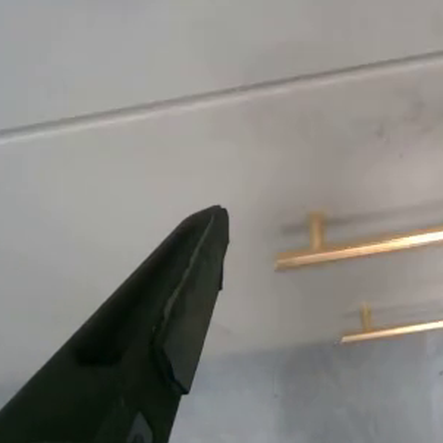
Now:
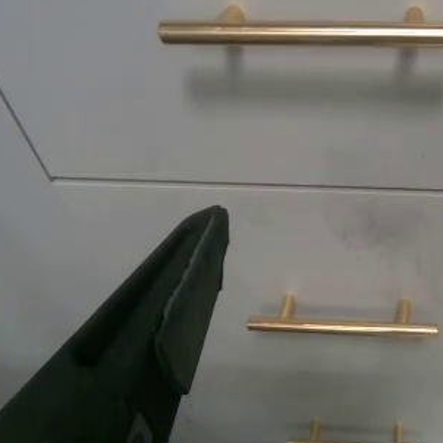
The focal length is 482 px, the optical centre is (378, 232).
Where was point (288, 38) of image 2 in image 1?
out of view
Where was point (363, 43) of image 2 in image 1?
out of view
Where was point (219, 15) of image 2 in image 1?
out of view
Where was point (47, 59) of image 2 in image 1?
out of view
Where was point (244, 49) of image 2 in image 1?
out of view
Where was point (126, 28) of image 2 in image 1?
out of view
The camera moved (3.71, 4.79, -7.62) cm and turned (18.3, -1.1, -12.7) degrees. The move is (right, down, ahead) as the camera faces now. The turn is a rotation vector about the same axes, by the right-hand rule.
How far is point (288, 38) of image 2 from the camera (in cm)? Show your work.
Same point in image 1: out of view, so can't triangulate
Depth ≈ 20.1 cm
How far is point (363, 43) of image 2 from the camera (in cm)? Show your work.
Same point in image 1: out of view, so can't triangulate
Depth ≈ 20.1 cm
